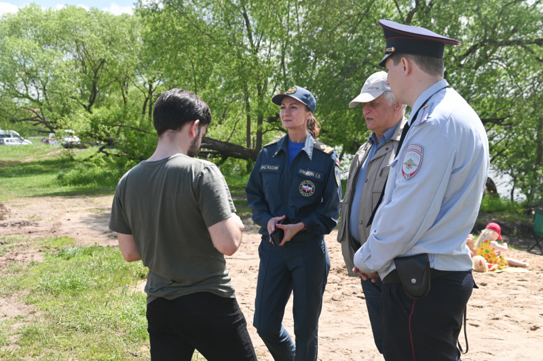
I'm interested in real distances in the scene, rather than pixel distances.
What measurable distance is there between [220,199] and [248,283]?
14.1 ft

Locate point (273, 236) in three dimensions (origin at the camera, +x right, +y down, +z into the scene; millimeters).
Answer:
(16, 382, 2982)

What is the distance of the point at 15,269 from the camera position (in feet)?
21.1

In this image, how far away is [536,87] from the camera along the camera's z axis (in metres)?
12.2

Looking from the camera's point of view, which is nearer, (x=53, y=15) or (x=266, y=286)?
(x=266, y=286)

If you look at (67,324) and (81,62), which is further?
(81,62)

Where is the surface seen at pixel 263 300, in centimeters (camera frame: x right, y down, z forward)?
(-5, 85, 307)

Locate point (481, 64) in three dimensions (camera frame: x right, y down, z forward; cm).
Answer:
(584, -321, 1213)

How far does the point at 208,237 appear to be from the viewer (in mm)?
2137

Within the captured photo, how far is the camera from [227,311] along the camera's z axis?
2.11 m

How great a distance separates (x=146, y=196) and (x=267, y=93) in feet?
51.3

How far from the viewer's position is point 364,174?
3.05 meters

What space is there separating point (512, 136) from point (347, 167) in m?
7.37

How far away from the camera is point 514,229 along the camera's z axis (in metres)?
11.7

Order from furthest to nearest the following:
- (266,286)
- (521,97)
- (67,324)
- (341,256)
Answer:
(521,97) > (341,256) > (67,324) > (266,286)

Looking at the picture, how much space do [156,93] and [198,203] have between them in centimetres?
2659

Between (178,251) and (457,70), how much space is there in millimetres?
11488

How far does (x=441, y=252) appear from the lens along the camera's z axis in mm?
1794

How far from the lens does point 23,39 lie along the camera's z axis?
2984cm

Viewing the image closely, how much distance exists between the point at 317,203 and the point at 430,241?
1457mm

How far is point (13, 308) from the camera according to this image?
4891 mm

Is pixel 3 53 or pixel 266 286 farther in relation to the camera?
pixel 3 53

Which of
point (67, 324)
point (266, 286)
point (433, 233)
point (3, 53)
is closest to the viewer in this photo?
point (433, 233)
